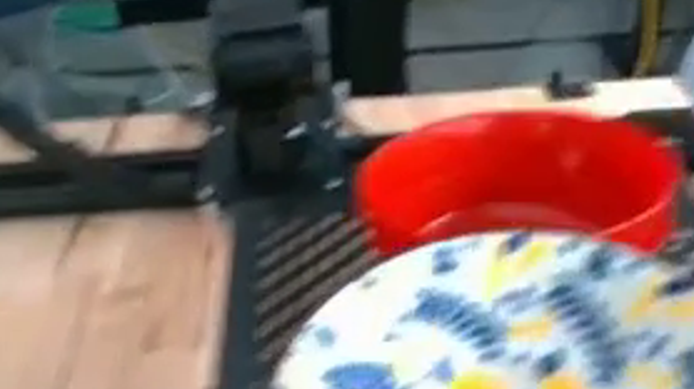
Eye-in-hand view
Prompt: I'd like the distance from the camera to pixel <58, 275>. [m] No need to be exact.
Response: Maybe 0.64 m.

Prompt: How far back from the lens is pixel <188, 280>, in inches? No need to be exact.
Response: Pixel <188, 280> sits about 25 in away.

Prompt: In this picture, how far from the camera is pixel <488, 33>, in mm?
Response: Pixel <488, 33> sits about 3356 mm away.

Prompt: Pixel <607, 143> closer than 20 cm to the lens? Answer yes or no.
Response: No

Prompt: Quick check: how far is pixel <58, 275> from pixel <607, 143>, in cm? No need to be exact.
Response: Estimated: 45 cm.

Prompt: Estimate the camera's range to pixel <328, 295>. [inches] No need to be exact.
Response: Looks like 14 in.

